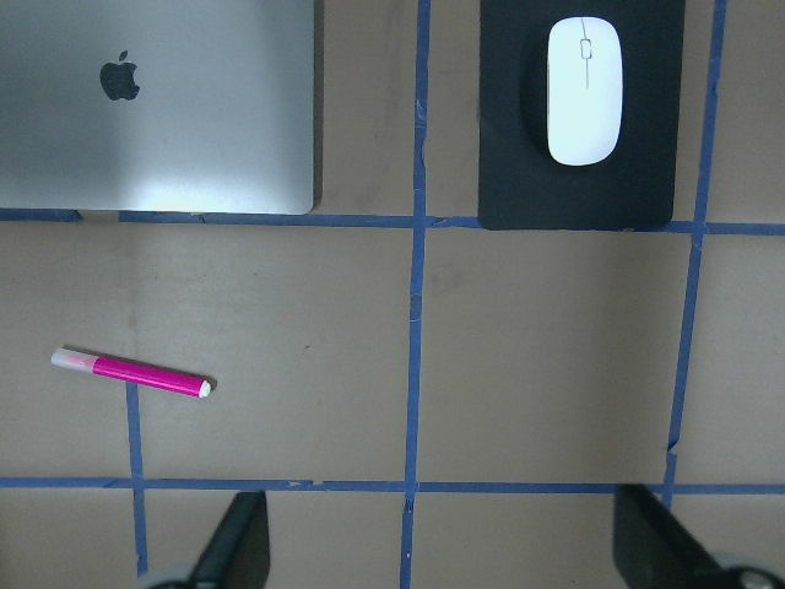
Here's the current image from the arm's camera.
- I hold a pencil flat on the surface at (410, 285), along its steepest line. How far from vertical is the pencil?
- 90°
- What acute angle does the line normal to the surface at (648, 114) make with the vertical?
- 0°
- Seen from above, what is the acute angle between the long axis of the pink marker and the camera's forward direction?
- 72°
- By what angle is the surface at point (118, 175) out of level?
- 1°
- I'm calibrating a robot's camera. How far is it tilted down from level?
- 80°
